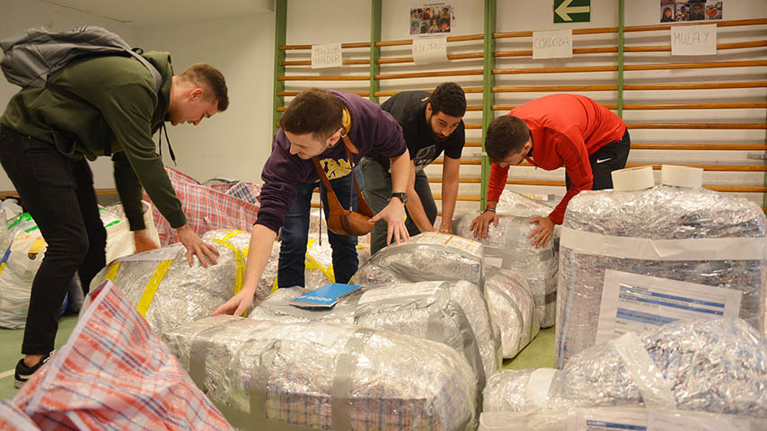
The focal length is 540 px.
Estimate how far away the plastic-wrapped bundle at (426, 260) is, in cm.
155.9
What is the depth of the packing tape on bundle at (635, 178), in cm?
116.1
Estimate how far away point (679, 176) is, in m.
1.14
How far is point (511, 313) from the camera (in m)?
1.92
